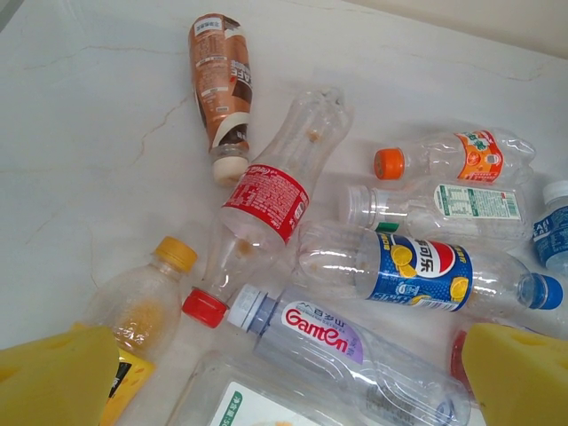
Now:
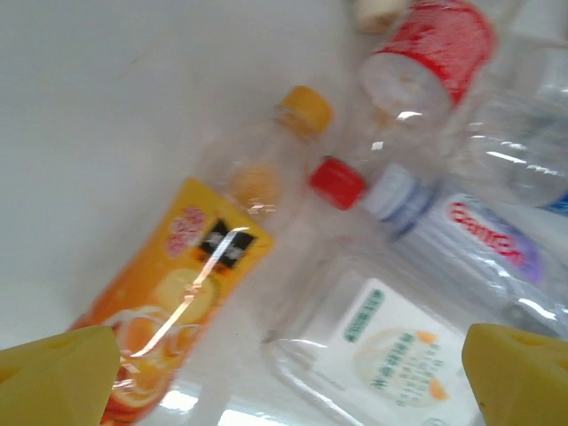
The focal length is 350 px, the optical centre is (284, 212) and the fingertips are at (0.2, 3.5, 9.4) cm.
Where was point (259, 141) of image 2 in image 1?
[135, 284]
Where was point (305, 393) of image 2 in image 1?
out of view
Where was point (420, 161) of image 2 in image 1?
[275, 276]
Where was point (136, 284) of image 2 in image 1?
out of view
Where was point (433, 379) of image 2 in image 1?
out of view
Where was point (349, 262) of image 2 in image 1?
[214, 371]
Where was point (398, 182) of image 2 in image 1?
[250, 299]
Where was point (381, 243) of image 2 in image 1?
[250, 350]
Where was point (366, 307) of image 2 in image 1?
[230, 409]
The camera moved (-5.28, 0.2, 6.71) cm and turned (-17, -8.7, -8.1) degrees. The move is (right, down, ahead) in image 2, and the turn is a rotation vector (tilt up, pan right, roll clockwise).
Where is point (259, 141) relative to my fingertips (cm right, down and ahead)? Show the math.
In image 1: (135, 284)
Lens distortion: small
With the camera's turn undone = (135, 284) rotated by (17, 8.7, 8.1) degrees = (195, 161)
Parallax in x = 195 - 259 = -64 px
Pixels from centre = 195 - 284 = -89 px
Depth = (focal length * move right - pixels from centre * move ahead) / parallax = (350 * (-5.28) - (-89) * 6.71) / (-64) = (-1848 - (-597.19)) / (-64) = -1250.81 / (-64) = 19.5 cm
Right of the camera = (x - centre x) * depth / focal length = (259 - 284) * 19.5 / 350 = -1.4 cm
Down from the camera = (y - centre y) * depth / focal length = (141 - 212) * 19.5 / 350 = -4.0 cm
Offset = (right, down, depth) - fingertips = (-1.4, -4.0, 19.5) - (0.2, 3.5, 9.4) = (-1.6, -7.5, 10.1) cm
If I closed now, would that point be between the fingertips? no
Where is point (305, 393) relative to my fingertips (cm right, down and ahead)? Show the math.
In image 1: out of view, so can't triangulate
Estimated depth ≈ 20.7 cm
Right of the camera = (x - centre x) * depth / focal length = (305 - 284) * 20.7 / 350 = 1.2 cm
Down from the camera = (y - centre y) * depth / focal length = (393 - 212) * 20.7 / 350 = 10.7 cm
Offset = (right, down, depth) - fingertips = (1.2, 10.7, 20.7) - (0.2, 3.5, 9.4) = (1.0, 7.2, 11.3) cm
If I closed now, would that point be between the fingertips? no
